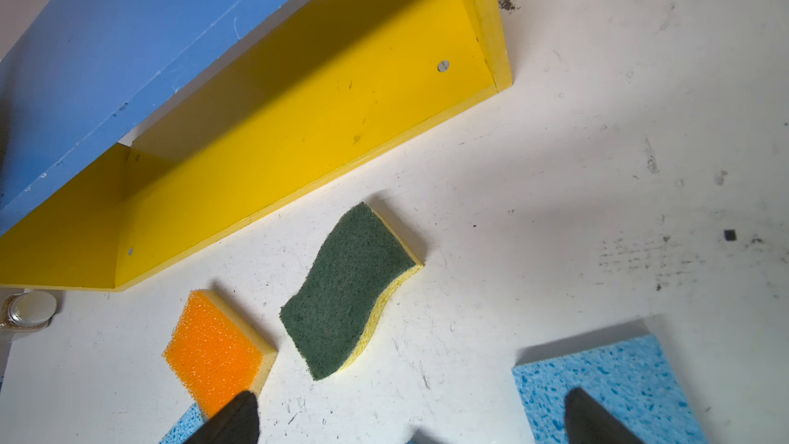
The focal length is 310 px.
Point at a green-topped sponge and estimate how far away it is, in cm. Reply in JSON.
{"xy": [364, 261], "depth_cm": 22.5}
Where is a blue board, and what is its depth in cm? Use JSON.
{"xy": [141, 18], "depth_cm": 18.0}
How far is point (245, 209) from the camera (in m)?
0.311
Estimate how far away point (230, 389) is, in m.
0.257
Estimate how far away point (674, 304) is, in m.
0.165
